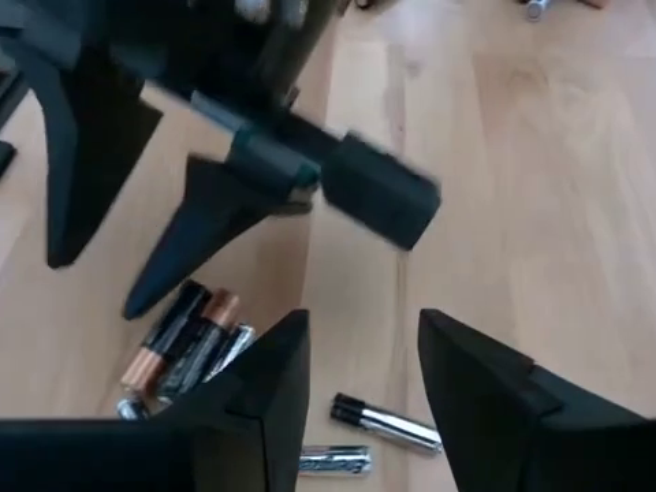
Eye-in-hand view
(1) If you stretched a string from the spot at (256, 358) straight to the spot at (481, 399), how long would it be (centimetres)? A rough figure will do.
Solution: About 4 centimeters
(2) If you stretched a string from the spot at (416, 59) straight to the spot at (584, 346), how long would it be (centimetres)? A rough figure will do.
Solution: About 21 centimeters
(3) If you stretched a string from the spot at (617, 211) straight to the spot at (241, 170), how long would it be (centimetres)? A rough figure will do.
Solution: About 20 centimeters
